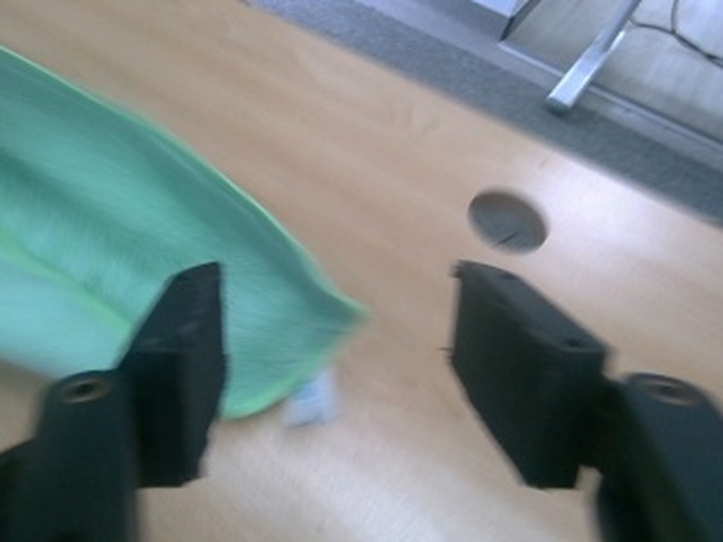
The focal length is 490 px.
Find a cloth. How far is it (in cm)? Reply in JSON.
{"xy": [48, 258], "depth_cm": 25.5}
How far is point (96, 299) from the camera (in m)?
0.246
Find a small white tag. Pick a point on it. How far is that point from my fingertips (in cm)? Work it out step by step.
Where the fingertips would meet: at (336, 299), depth ~ 11.2 cm
Small white tag: at (312, 400), depth ~ 23.0 cm
Ahead = object depth - fingertip depth = 23.0 - 11.2 = 11.8 cm
Right of the fingertips ~ -0.2 cm
Down from the fingertips ~ 5.5 cm
Straight-line distance = sqrt(ahead**2 + right**2 + down**2) = sqrt(11.8**2 + (-0.2)**2 + 5.5**2) = 13.0 cm
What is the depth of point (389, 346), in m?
0.249
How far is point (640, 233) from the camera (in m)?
0.303
